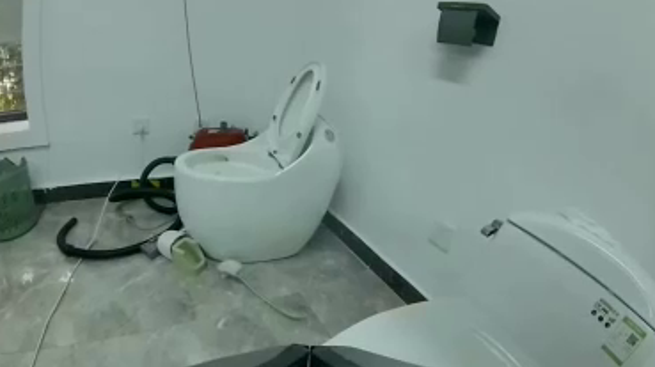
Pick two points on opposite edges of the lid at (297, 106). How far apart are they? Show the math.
Actual size ≈ 43.8 cm
Edges: (277, 162), (313, 64)
Size in pixels = √((313 - 277)² + (162 - 64)²) = 104 px
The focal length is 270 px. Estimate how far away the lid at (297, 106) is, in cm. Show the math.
Distance = focal length × actual size / size in pixels = 270 × 43.8 / 104 = 113.7 cm
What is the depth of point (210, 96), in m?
1.476
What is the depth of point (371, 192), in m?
1.241
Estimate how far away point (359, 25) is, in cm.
114.1
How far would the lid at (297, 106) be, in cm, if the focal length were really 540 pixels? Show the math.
Distance = focal length × actual size / size in pixels = 540 × 43.8 / 104 = 227.4 cm
